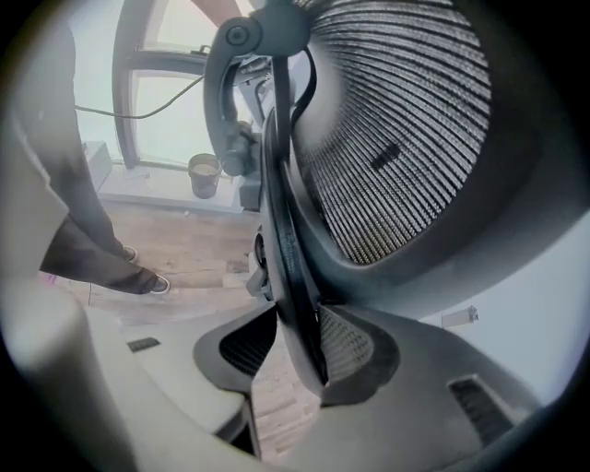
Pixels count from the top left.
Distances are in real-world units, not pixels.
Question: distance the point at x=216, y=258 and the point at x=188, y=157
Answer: 91.1 centimetres

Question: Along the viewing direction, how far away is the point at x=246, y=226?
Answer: 118.5 centimetres

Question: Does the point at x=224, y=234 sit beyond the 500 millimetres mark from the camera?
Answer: yep

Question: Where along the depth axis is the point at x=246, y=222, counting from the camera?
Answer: 120.0 centimetres

